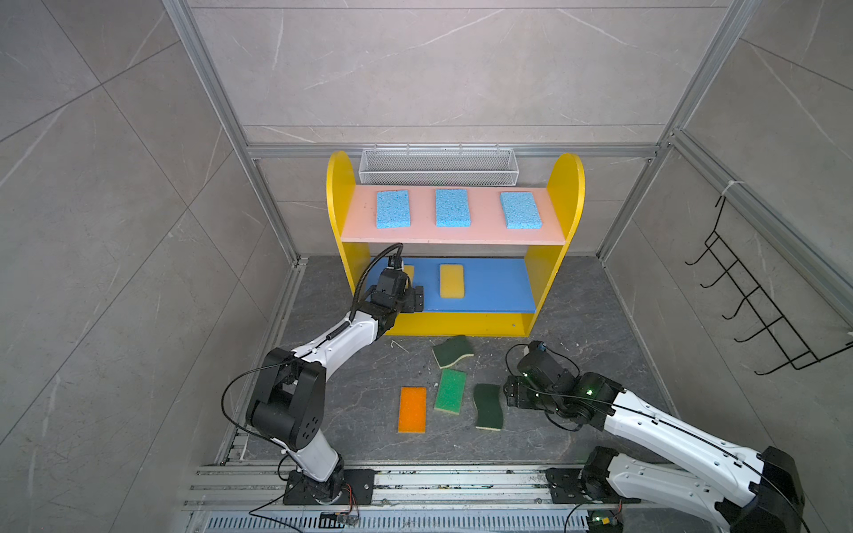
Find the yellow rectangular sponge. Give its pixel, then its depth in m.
(452, 278), 0.949 m
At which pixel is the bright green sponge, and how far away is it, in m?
(449, 396), 0.871 m
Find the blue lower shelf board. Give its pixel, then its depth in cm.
(491, 284), 94.7 cm
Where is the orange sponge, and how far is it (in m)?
(412, 403), 0.862 m
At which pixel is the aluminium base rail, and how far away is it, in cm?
(481, 500), 74.2 cm
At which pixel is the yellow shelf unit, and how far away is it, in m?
(484, 263), 0.990 m
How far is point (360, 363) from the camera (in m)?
0.953
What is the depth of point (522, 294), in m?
0.940
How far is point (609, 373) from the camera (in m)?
0.937
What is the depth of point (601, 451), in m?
0.681
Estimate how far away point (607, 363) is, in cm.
95.9
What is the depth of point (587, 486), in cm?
66.7
